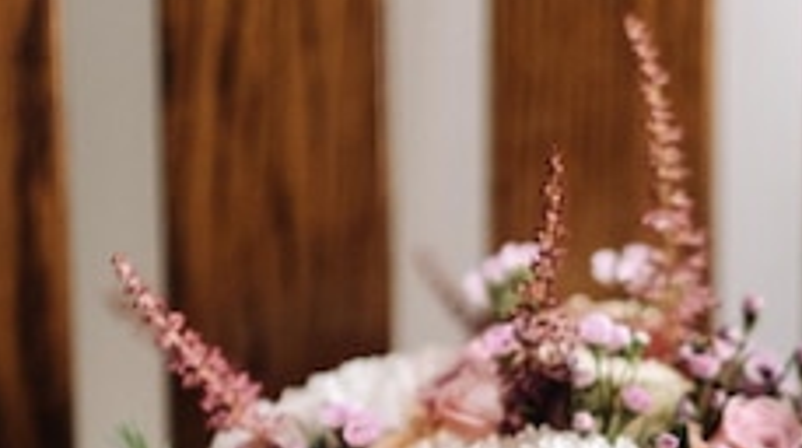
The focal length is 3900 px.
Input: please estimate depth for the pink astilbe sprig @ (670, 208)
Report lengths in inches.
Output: Around 39.3 inches
